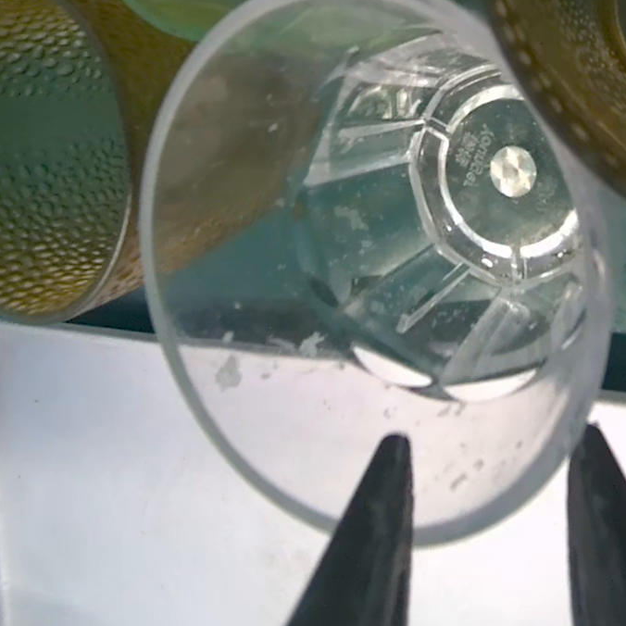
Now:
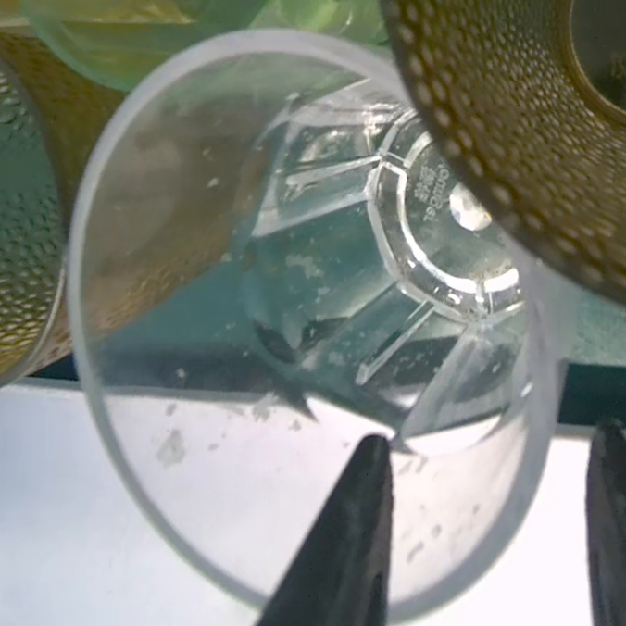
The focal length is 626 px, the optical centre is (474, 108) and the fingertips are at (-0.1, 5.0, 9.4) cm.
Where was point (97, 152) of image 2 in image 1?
[173, 90]
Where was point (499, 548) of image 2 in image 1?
[540, 483]
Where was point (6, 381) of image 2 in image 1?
[63, 319]
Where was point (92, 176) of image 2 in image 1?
[167, 113]
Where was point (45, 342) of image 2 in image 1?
[108, 278]
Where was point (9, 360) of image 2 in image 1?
[69, 297]
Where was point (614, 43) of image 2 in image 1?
out of view
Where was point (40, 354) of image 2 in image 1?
[101, 290]
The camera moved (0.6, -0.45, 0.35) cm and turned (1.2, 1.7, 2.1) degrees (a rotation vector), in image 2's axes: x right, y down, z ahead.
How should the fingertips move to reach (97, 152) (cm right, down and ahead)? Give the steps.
Same point in image 1: (173, 90)
Lens distortion: small
Corrected for the turn = (173, 90) rotated by (-1.2, -1.7, -2.1) degrees = (150, 114)
Disparity in x = 150 - 97 = 53 px
Pixels from centre = 150 - 474 = -324 px
Depth = (focal length · move right - pixels from centre · move ahead) / disparity = (626 · 0.6 - (-324) · 0.35) / 53 = (375.6 - (-113.4)) / 53 = 489 / 53 = 9.2 cm
Right of the camera = (x - centre x) · depth / focal length = (97 - 474) · 9.2 / 626 = -5.5 cm
Down from the camera = (y - centre y) · depth / focal length = (152 - 108) · 9.2 / 626 = 0.6 cm
Offset = (right, down, depth) - fingertips = (-5.5, 0.6, 9.2) - (-0.1, 5.0, 9.4) = (-5.4, -4.4, -0.2) cm
Between the fingers? no
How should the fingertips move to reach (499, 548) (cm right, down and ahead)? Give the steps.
Same point in image 1: (540, 483)
Lens distortion: small
Corrected for the turn = (540, 483) rotated by (-1.2, -1.7, -2.1) degrees = (536, 497)
Disparity in y = 497 - 548 = -51 px
Pixels from centre = 497 - 108 = 389 px
Depth = (focal length · move down - pixels from centre · move ahead) / disparity = (626 · (-0.45) - 389 · 0.35) / (-51) = (-281.7 - 136.15) / (-51) = -417.85 / (-51) = 8.2 cm
Right of the camera ≈ 0.3 cm
Down from the camera ≈ 5.4 cm
Offset = (right, down, depth) - fingertips = (0.3, 5.4, 8.2) - (-0.1, 5.0, 9.4) = (0.4, 0.4, -1.2) cm
Between the fingers? yes
